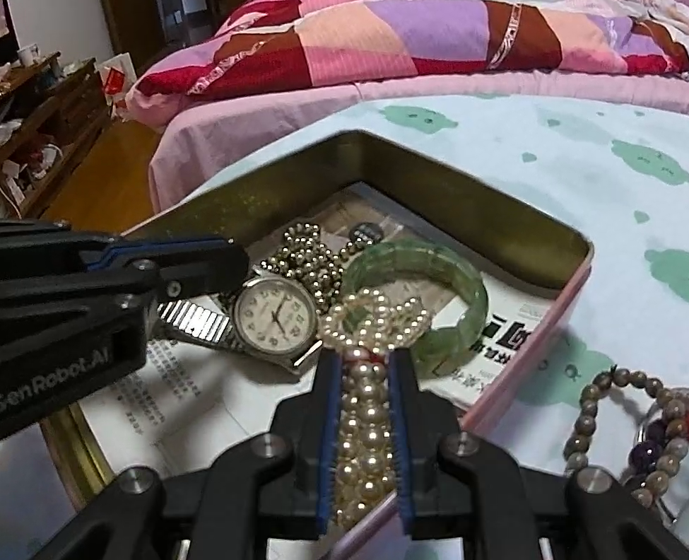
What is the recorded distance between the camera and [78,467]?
0.112m

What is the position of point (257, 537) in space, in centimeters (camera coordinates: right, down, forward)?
(-1.4, 4.2, 6.1)

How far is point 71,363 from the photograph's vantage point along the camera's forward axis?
3.04 inches

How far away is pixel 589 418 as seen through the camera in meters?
0.139

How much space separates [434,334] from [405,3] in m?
0.864

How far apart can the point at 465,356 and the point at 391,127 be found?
0.197 metres

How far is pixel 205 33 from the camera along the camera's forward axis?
342.2 cm

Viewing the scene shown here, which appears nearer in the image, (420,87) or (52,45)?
(420,87)

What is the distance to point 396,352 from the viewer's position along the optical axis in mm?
117

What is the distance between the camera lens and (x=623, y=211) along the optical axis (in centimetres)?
22.5

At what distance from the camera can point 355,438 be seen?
107 millimetres

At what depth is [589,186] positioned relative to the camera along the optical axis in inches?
9.59

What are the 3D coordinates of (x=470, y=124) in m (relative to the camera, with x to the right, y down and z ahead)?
(0.096, -0.118, 0.306)

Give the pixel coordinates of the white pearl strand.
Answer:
(368, 442)

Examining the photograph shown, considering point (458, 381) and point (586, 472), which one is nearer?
point (586, 472)

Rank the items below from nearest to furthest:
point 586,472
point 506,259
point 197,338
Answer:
point 586,472 → point 197,338 → point 506,259

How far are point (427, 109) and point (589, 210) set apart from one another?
0.518ft

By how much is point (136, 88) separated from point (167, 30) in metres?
3.613
